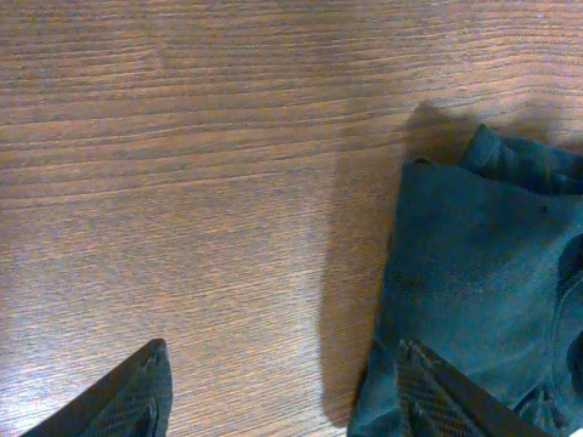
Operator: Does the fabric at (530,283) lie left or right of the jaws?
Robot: right
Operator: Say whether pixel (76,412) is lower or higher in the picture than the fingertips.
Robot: lower
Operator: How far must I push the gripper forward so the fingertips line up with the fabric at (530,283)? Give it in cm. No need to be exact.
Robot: 8 cm
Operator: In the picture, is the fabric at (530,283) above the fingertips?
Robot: yes
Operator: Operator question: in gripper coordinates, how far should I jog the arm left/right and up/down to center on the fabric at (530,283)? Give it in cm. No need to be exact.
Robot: 11 cm to the right and 3 cm down
